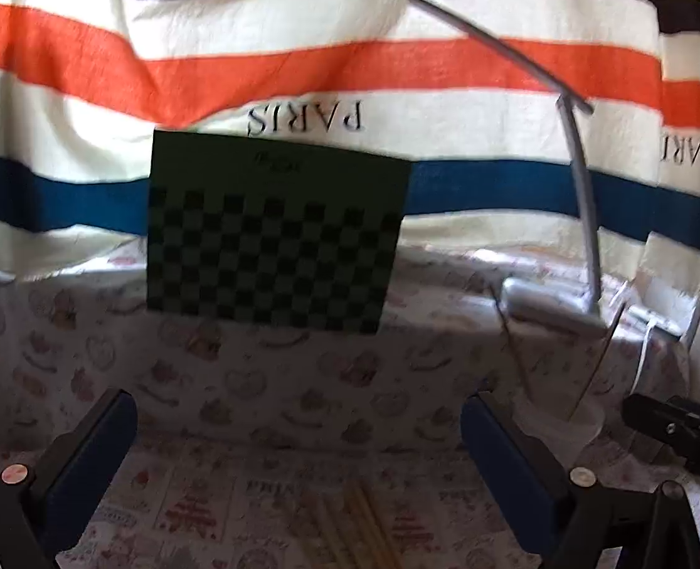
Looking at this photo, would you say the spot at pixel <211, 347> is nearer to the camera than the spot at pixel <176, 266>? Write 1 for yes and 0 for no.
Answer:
0
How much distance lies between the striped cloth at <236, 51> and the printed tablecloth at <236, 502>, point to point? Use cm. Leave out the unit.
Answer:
37.1
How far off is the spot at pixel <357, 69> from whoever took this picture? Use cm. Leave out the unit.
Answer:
37.2
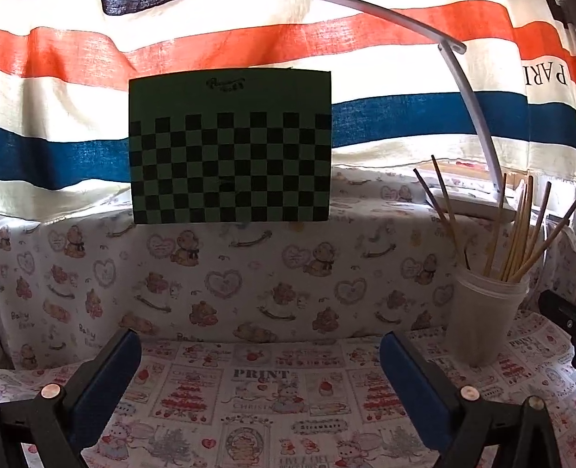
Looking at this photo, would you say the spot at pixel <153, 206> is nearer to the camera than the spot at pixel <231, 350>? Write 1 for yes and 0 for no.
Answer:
1
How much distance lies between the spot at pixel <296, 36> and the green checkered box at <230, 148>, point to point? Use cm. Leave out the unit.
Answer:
26.2
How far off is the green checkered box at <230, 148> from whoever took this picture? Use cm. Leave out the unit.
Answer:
22.0
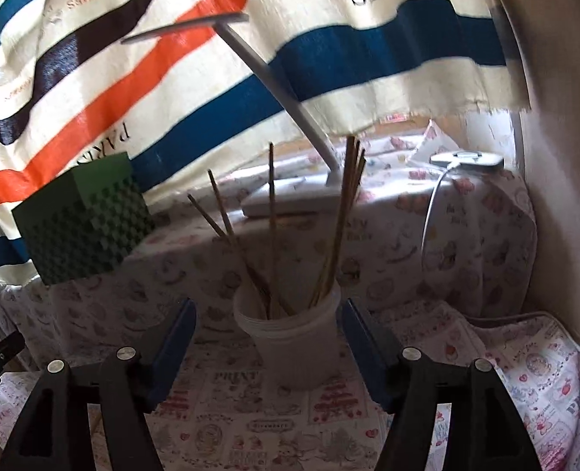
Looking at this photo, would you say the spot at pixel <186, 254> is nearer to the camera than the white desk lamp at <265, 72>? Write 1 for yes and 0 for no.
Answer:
0
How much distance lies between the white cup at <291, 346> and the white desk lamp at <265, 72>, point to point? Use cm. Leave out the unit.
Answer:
26.5
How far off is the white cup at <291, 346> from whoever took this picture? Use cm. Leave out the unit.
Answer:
20.2
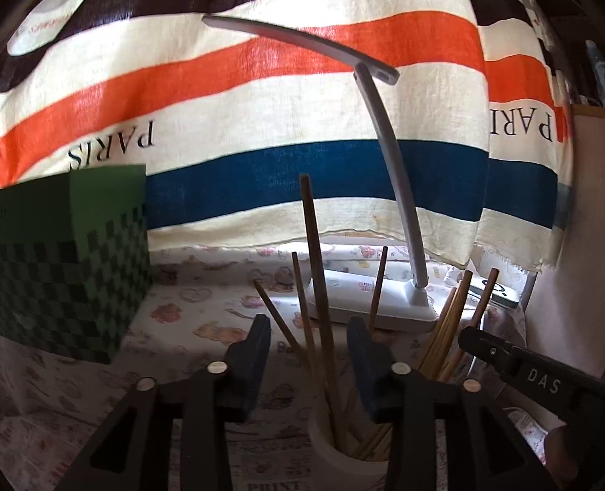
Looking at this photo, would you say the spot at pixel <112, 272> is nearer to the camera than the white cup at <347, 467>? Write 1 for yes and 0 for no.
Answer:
0
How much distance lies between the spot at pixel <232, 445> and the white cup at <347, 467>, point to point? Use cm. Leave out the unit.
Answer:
14.8
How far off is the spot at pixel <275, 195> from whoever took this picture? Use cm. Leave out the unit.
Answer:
25.8
